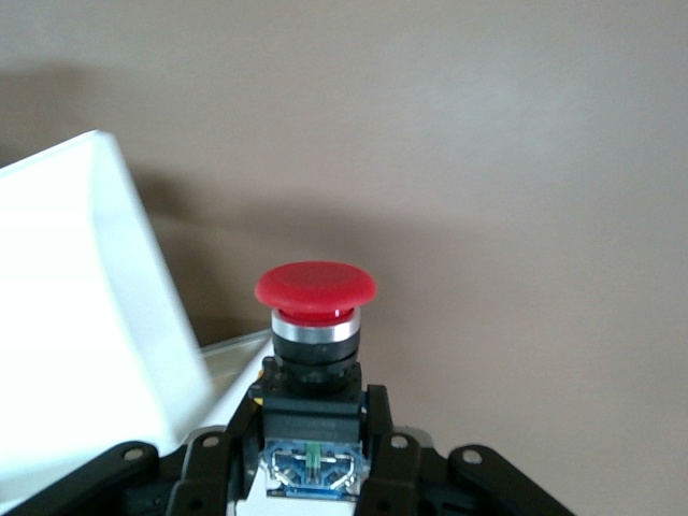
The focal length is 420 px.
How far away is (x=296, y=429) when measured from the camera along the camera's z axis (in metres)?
0.135

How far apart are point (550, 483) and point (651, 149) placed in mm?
345

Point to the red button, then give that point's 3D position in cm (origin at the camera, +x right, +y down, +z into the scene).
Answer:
[315,285], at (-1.0, 0.8, 13.5)

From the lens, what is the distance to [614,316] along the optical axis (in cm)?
38.8

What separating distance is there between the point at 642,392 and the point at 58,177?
0.524m

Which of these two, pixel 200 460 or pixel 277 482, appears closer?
pixel 200 460

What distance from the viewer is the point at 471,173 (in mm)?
377

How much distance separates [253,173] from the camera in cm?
40.6

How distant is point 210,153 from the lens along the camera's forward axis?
40.8cm

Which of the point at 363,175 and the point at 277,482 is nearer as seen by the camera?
the point at 277,482

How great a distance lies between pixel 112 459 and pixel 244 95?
1.157ft

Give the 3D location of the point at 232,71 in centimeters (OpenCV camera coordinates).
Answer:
(-10.7, -17.6, 38.7)

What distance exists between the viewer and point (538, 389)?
41.6 centimetres

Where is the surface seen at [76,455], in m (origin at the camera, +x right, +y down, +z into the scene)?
(-0.191, 0.139, 0.292)

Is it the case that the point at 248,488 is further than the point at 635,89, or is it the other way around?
the point at 635,89

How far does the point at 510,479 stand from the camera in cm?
10.0

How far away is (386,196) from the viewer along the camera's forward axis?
0.393 m

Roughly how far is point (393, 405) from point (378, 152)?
0.263 metres
